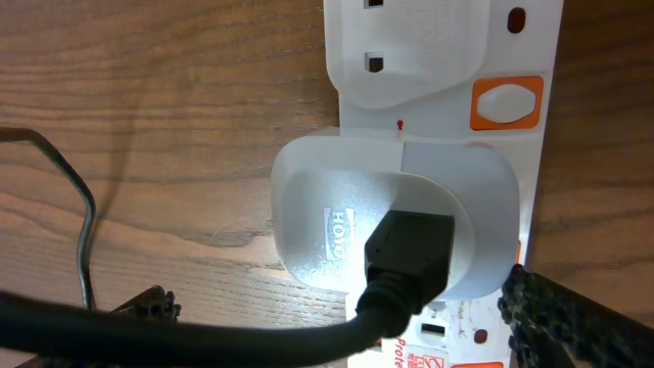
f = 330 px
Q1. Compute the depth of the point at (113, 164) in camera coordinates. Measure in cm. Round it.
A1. About 19 centimetres

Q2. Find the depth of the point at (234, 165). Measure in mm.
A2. About 164 millimetres

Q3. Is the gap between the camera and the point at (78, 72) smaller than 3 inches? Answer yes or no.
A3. No

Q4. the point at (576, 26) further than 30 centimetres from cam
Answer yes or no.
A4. No

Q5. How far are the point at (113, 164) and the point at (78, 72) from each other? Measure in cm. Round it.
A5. About 5 centimetres

